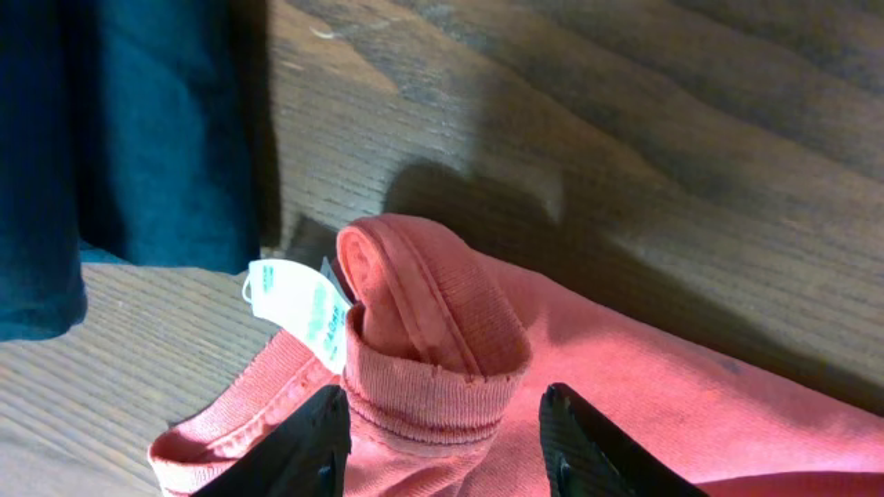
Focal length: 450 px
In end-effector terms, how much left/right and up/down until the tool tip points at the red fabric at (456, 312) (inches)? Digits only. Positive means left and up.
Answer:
(-0.1, +0.6)
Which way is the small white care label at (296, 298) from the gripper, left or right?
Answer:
left
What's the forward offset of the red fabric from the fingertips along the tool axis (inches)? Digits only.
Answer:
0.5
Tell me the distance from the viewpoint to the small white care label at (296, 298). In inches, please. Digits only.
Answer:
5.3
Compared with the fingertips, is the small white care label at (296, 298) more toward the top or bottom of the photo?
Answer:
top
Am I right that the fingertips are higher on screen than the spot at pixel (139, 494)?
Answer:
yes
